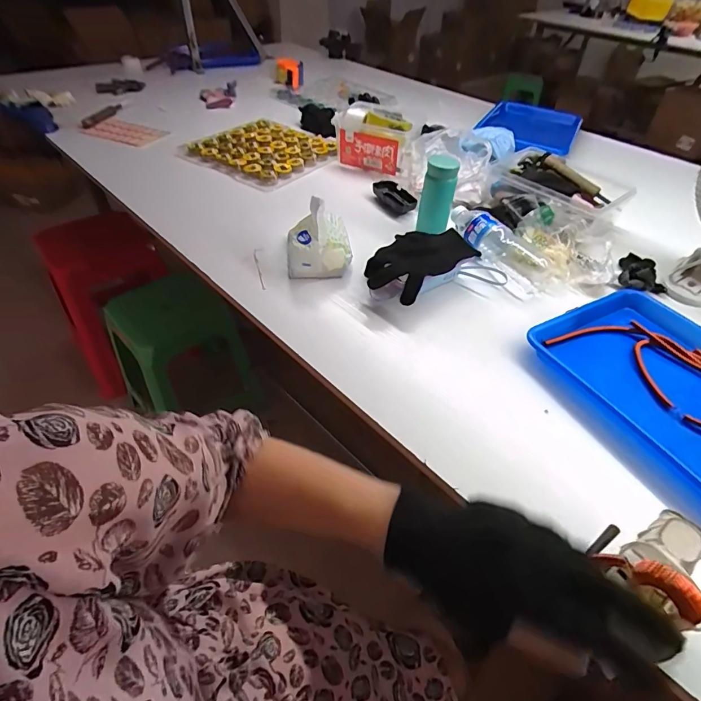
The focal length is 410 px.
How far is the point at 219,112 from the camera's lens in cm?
127.1

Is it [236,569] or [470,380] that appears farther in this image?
[470,380]

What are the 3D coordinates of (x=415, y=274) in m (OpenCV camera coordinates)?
(0.095, -0.110, 0.600)

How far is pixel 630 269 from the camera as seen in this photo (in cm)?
69.1

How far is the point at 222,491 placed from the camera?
31.3 centimetres

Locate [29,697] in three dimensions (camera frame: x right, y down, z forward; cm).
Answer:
(-11.9, 12.8, 15.2)

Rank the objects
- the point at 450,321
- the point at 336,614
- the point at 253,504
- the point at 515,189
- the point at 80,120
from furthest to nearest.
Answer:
the point at 80,120 → the point at 515,189 → the point at 450,321 → the point at 336,614 → the point at 253,504

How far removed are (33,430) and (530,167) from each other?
3.147ft

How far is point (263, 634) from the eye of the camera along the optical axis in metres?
0.468

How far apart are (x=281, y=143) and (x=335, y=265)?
1.775ft

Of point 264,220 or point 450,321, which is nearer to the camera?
point 450,321

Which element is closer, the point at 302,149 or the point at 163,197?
the point at 302,149

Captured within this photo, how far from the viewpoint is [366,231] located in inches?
33.37

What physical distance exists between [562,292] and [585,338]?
0.374 ft

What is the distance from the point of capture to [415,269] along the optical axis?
23.74 inches

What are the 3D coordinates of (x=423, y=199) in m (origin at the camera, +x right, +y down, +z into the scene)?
(0.135, -0.281, 0.769)

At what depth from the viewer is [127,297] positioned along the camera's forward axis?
3.533ft

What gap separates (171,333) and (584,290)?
36.87 inches

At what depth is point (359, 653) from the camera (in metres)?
0.502

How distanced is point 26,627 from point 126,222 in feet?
4.231

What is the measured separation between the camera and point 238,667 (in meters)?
0.380

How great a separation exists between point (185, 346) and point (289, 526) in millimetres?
842

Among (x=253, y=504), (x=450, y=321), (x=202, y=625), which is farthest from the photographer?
(x=450, y=321)
